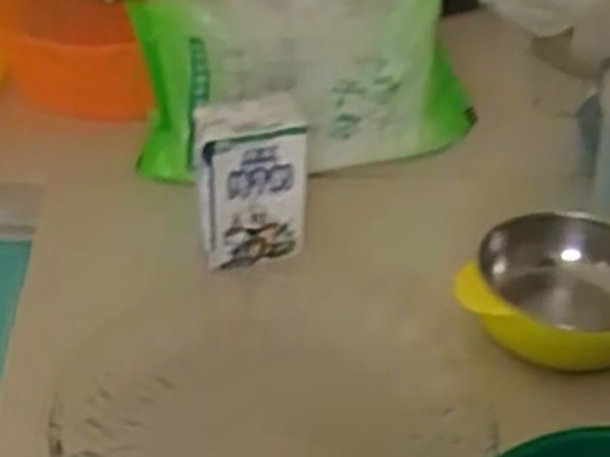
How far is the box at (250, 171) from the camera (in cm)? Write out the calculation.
Opposite edges: (248, 99), (248, 266)
Real size ≈ 11.0 cm
Apparent size = 266 - 99 = 167 px
Focal length ≈ 1080 px
Depth = focal length × real size / apparent size = 1080 × 11.0 / 167 = 71.1 cm
